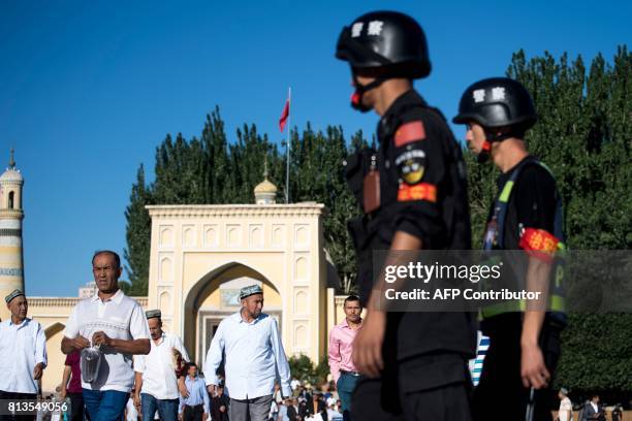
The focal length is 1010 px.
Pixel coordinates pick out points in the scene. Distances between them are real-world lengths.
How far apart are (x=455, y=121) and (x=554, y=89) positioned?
133ft

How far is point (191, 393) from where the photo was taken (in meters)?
16.8

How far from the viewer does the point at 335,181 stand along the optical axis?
177 feet

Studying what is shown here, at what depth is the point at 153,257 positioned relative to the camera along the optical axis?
143ft

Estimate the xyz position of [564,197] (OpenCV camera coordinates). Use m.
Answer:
(10.20, -0.53, 41.66)

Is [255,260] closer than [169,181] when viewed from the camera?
Yes

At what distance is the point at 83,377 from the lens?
7535mm

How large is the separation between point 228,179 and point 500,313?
50.6 metres

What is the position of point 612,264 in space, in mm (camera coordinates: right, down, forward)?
(11313, 2066, 38656)

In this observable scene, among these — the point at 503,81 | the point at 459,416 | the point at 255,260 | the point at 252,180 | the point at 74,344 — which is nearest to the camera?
the point at 459,416

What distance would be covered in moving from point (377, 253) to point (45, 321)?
43.8m

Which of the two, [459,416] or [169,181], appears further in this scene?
[169,181]

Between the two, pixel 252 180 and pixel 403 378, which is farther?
pixel 252 180

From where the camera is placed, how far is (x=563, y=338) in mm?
33625

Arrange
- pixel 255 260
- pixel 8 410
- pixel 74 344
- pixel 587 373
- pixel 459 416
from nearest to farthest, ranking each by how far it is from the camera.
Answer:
1. pixel 459 416
2. pixel 74 344
3. pixel 8 410
4. pixel 587 373
5. pixel 255 260

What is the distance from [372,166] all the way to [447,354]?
0.72 meters

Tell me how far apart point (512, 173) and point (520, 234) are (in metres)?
0.35

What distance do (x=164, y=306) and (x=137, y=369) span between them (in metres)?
31.8

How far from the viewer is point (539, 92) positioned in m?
44.1

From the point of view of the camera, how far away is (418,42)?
363 cm

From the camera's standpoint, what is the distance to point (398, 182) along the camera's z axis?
3441 mm

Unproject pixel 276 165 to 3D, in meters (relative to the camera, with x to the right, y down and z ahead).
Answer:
(-2.14, -2.42, 54.69)

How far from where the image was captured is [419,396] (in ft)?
10.9
